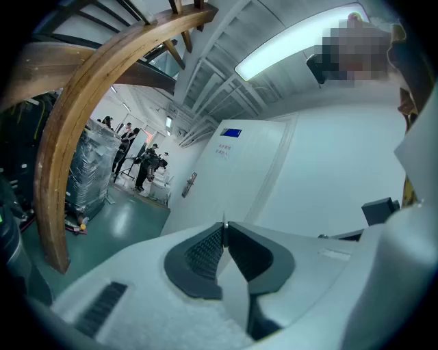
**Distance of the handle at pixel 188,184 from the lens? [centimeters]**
125.8 centimeters.

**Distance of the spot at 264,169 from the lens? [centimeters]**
83.6 centimeters.

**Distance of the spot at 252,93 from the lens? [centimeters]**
103.9 centimeters.

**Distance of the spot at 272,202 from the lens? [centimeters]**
69.3 centimeters.

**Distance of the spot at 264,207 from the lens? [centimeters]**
70.8 centimeters.

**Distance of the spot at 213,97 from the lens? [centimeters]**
139.5 centimeters.

